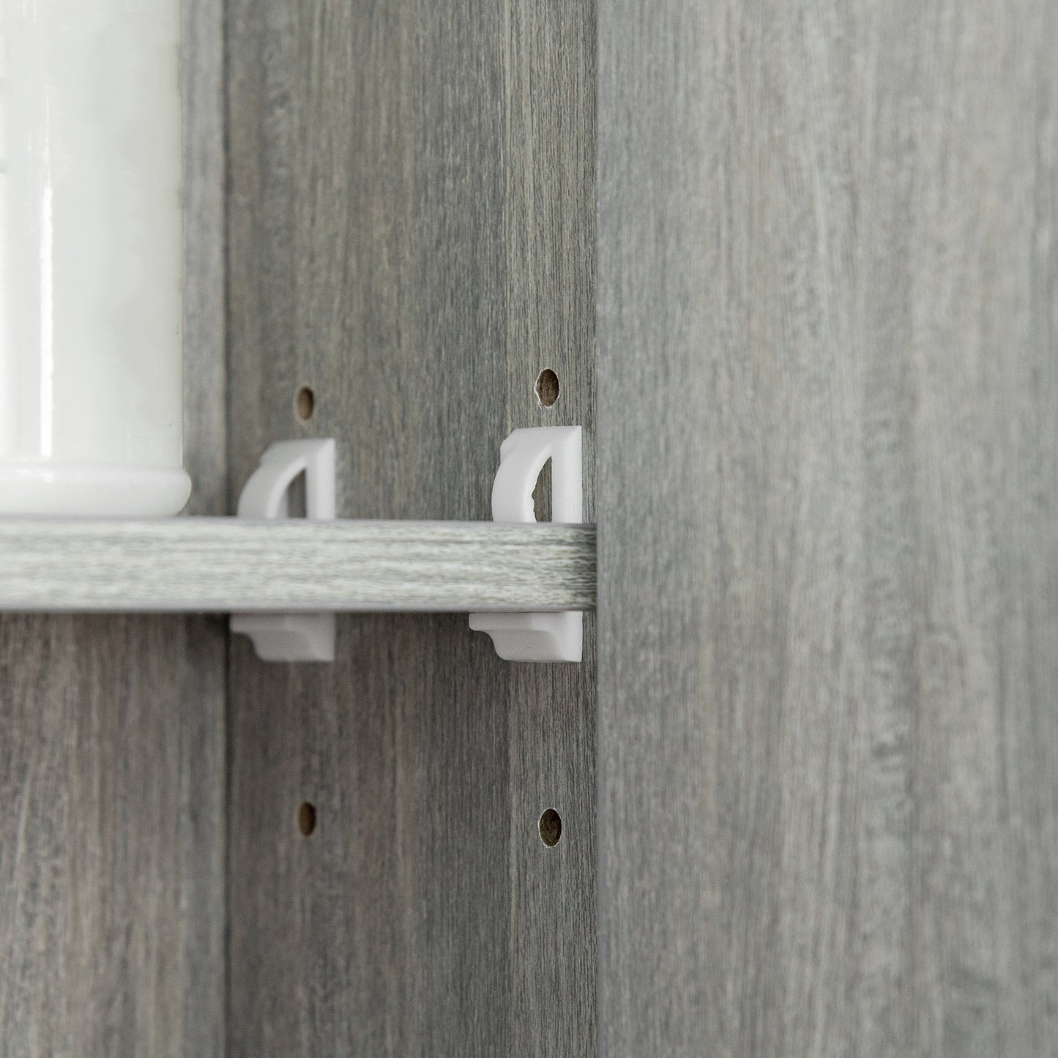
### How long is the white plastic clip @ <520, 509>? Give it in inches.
1.6 inches.

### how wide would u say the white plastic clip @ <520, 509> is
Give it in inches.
Roughly 0.6 inches.

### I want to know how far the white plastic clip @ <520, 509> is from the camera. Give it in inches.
The white plastic clip @ <520, 509> sits about 15.2 inches away.

